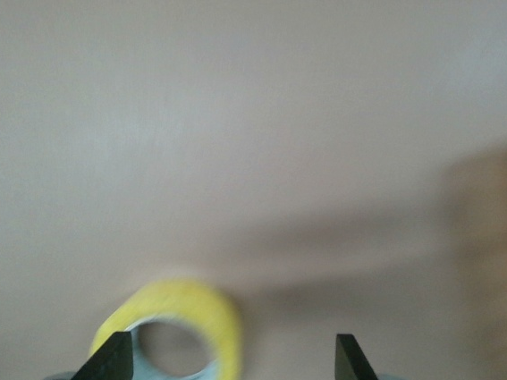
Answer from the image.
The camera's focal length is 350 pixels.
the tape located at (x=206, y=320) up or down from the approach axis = down
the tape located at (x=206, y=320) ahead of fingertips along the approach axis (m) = 0.11
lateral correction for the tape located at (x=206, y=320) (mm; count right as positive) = -32
